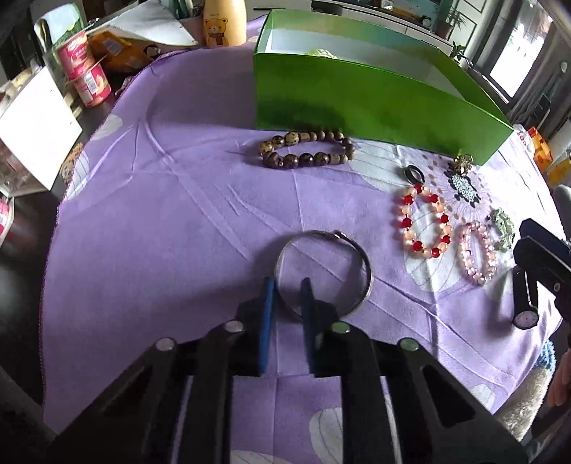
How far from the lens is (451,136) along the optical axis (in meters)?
0.162

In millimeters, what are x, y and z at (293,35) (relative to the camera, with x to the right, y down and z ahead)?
(11, -279, 230)

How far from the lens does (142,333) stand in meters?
0.109

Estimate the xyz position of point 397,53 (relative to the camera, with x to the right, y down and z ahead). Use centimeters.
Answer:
(17.5, -27.6, 23.5)

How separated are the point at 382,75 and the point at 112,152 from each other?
0.800 feet

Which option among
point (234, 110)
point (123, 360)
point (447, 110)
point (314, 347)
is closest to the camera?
point (314, 347)

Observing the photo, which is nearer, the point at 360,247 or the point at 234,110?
the point at 360,247

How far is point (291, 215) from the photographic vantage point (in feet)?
0.485

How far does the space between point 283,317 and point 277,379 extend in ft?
0.123

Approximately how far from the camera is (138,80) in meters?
0.212

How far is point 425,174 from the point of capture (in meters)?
0.175

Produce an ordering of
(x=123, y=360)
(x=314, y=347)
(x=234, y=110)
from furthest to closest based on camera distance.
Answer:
(x=234, y=110) > (x=123, y=360) > (x=314, y=347)

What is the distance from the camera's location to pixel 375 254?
0.463 feet

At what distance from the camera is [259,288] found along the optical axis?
128 millimetres

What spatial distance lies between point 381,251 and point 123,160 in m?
0.225

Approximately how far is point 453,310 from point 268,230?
0.490ft

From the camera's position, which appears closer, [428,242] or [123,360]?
[123,360]

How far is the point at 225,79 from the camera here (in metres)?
0.212

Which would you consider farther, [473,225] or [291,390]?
[473,225]

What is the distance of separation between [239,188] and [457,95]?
32.6cm

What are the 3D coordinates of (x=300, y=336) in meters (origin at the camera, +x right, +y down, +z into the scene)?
(0.008, 0.059, 0.118)

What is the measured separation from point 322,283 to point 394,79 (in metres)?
0.152

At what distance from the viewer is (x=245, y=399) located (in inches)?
3.97
